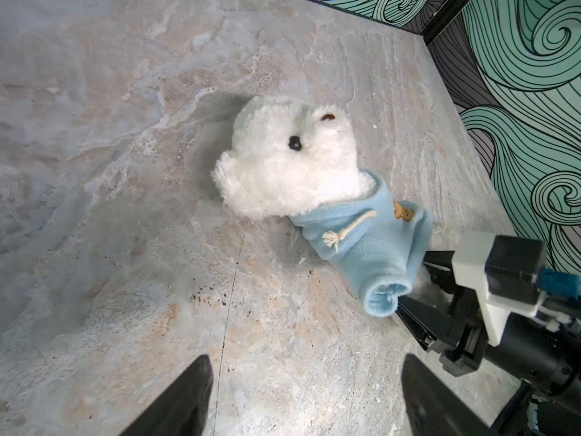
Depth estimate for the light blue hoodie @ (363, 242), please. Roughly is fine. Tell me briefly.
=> The camera is separated from the light blue hoodie @ (363, 242) by 22 centimetres.
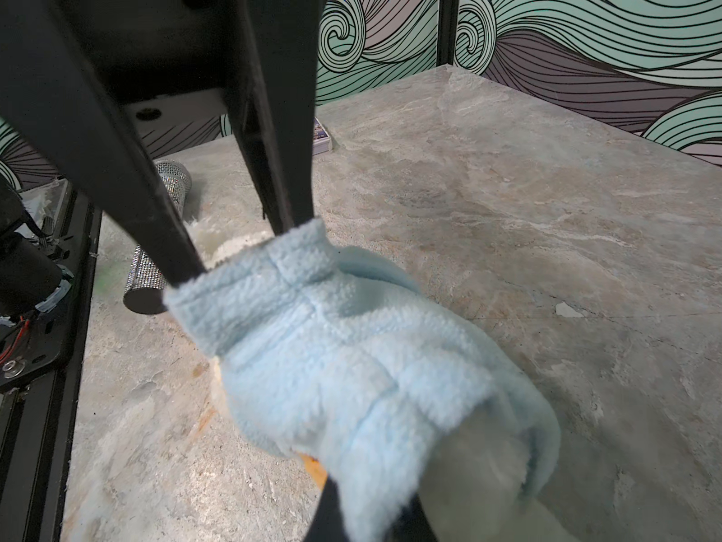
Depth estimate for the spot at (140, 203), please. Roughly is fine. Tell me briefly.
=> The camera is separated from the spot at (140, 203) by 7 centimetres.
